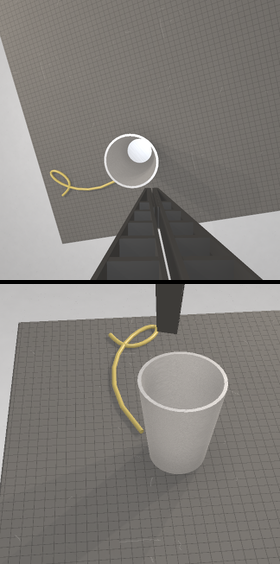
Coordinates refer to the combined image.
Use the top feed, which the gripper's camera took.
the depth at point (x=17, y=225) in cm? No need to be exact. Say it as you would aloud. -> one hundred forty-nine centimetres
Range to point (x=173, y=5) in cm? No need to be exact. Say it as you would aloud. -> twenty-seven centimetres
Tell me if the cup located at (x=131, y=161) is beyond 17 centimetres from the camera. Return a boolean. -> true
Between point (x=13, y=231) and point (x=235, y=112), which is further from where the shot was taken? -> point (x=13, y=231)
Is it point (x=253, y=265) or point (x=15, y=153) that's closer to the camera? -> point (x=253, y=265)
